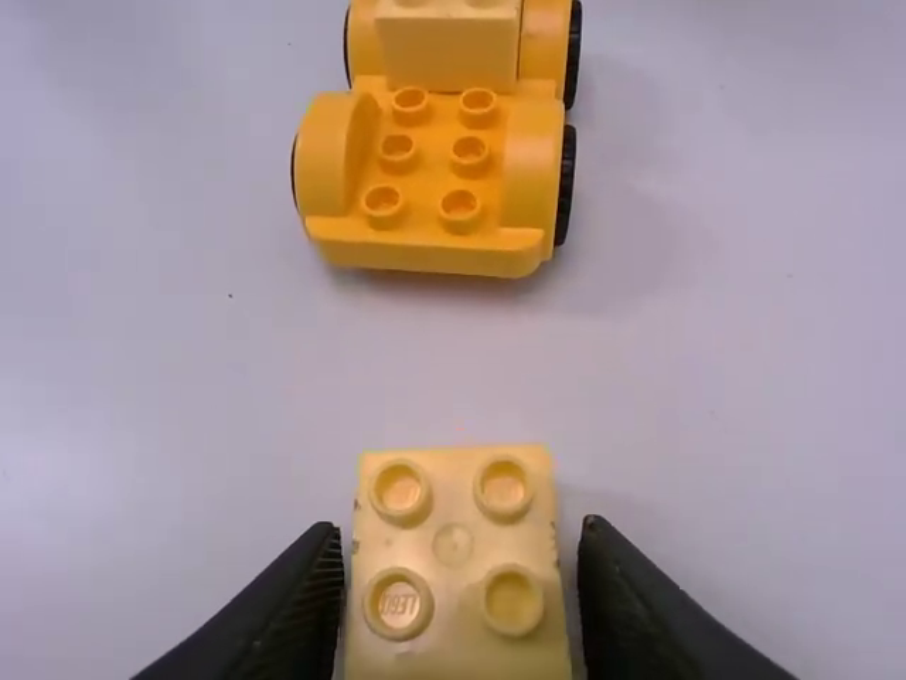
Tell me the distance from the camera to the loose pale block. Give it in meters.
~0.084m.
